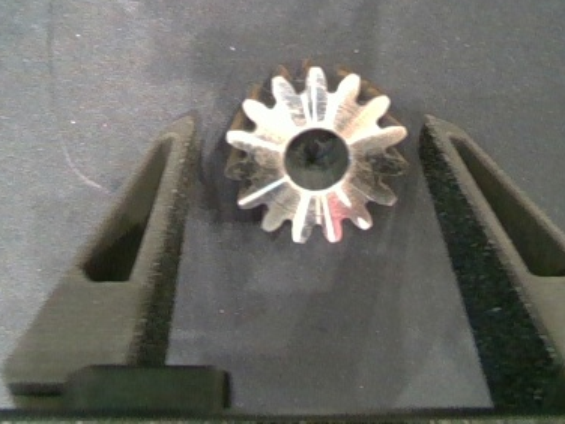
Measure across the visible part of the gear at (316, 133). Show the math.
Actual span ~ 3.6 cm
Edges: (316, 66), (316, 224)
Span in pixels = 224 - 66 = 158 px
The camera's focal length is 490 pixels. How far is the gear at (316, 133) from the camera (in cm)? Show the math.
Depth = focal length * actual span / span in pixels = 490 * 3.6 / 158 = 11.2 cm
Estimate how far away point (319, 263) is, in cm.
14.7
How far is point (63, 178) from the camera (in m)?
0.141
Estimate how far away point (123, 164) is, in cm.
14.0
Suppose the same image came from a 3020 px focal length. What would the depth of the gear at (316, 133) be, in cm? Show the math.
Depth = focal length * actual span / span in pixels = 3020 * 3.6 / 158 = 68.8 cm
